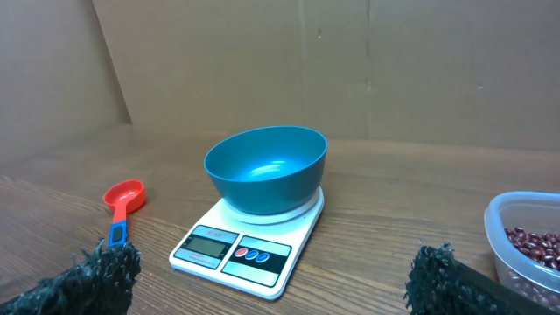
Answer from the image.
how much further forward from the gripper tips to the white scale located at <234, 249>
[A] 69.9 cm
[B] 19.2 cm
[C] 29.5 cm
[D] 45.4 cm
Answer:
B
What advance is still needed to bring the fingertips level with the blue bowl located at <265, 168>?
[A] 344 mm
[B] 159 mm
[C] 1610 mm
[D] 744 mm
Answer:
A
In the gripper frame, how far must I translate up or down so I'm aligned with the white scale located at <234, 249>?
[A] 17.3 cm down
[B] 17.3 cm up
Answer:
A
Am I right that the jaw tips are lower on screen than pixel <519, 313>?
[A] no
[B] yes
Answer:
A
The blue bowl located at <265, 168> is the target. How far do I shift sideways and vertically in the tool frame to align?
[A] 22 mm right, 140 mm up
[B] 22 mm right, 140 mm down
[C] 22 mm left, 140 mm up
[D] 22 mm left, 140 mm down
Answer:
D
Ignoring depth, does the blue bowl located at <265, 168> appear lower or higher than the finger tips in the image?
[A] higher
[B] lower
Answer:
A
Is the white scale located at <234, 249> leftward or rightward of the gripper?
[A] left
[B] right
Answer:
A
